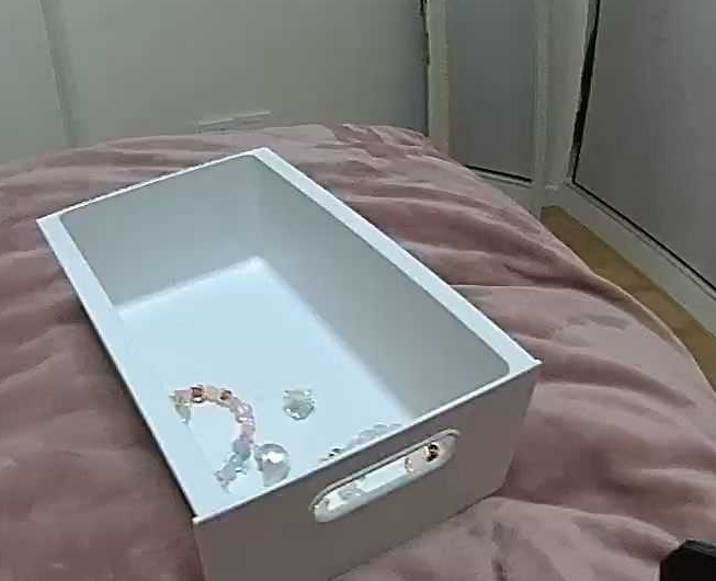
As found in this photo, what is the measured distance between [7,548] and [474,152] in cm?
181.1

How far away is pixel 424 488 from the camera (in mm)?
331

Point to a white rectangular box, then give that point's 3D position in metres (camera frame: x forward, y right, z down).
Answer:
[400, 523], at (0.336, 0.025, 0.118)

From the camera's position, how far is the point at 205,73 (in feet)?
4.548

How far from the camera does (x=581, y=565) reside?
330 millimetres

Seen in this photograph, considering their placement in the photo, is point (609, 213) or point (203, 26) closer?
point (203, 26)

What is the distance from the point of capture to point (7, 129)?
1.142 meters

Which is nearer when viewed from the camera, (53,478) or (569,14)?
(53,478)

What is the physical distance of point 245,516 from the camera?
0.851ft

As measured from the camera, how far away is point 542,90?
1.731 meters

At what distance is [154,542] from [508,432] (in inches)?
7.96

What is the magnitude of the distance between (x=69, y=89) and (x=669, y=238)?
1.510 m

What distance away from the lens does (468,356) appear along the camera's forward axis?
0.364m

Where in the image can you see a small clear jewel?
[296,402]

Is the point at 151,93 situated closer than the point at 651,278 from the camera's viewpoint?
Yes

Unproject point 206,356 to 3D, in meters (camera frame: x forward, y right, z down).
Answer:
(0.468, -0.107, 0.047)

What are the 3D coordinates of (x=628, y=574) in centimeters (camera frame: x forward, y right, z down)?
(32.1, 15.5, 13.9)

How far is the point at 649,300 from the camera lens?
5.598 ft

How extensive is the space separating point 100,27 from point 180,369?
102.8cm

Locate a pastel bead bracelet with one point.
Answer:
(226, 425)
